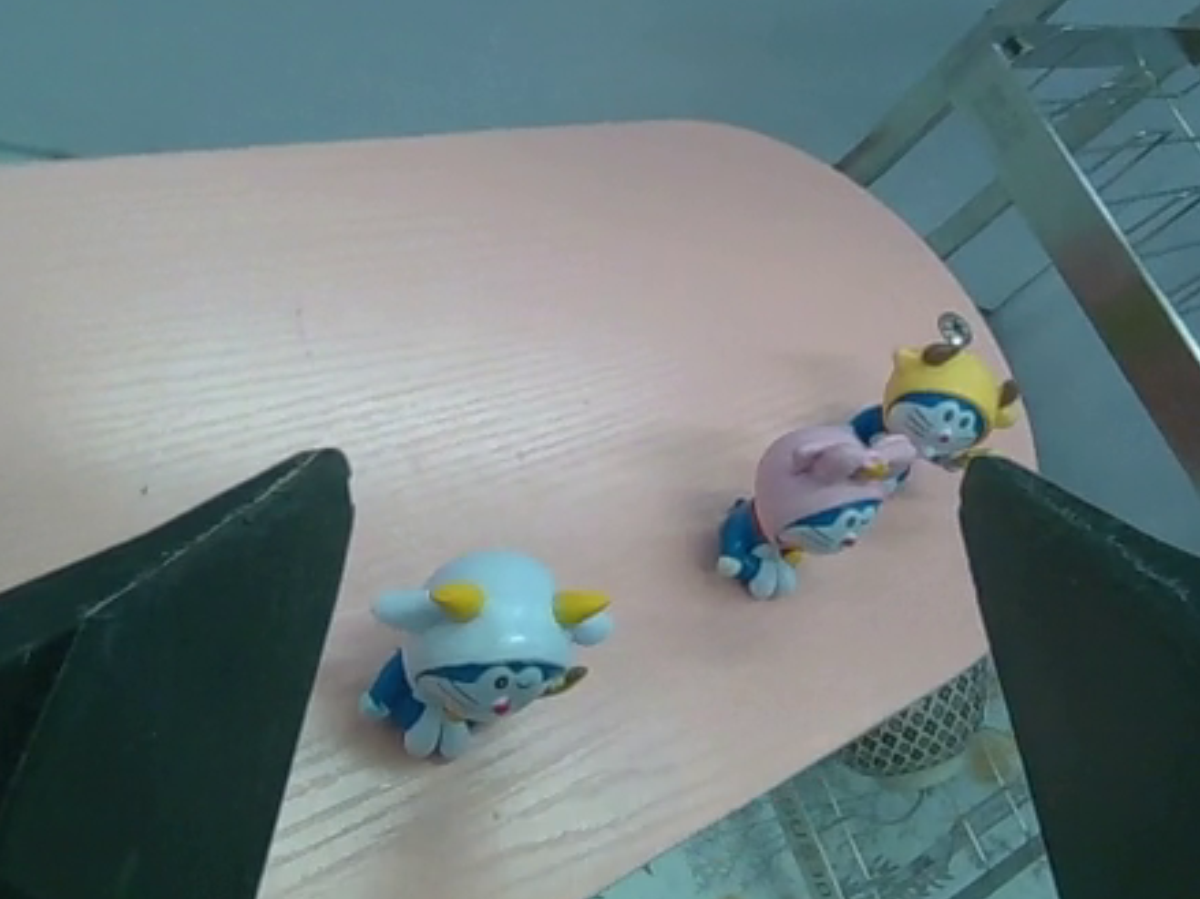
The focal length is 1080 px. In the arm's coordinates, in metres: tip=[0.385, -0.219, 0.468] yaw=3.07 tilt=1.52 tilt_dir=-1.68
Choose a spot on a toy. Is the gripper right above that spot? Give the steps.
Toy: at (496, 632)
Spot straight below the gripper: (521, 590)
Offset right in the image: about -0.004 m
Offset up in the image: about -0.008 m
Image right, in the arm's axes = (cos(yaw), sin(yaw)) = (cos(3.07), sin(3.07)) = (-0.997, 0.072)
Image up, in the arm's axes = (-sin(yaw), cos(yaw)) = (-0.072, -0.997)
Move = offset right * image right + offset up * image up = -0.004 * (-0.997, 0.072) + (-0.008) * (-0.072, -0.997) = (0.005, 0.008) m
Target = tip + move = (0.385, -0.219) + (0.005, 0.008) = (0.390, -0.211) m
Distance to move = sqrt(0.005^2 + 0.008^2) = 0.009 m
Lined up (within 0.02 m)? 0.009 < 0.02, so yes
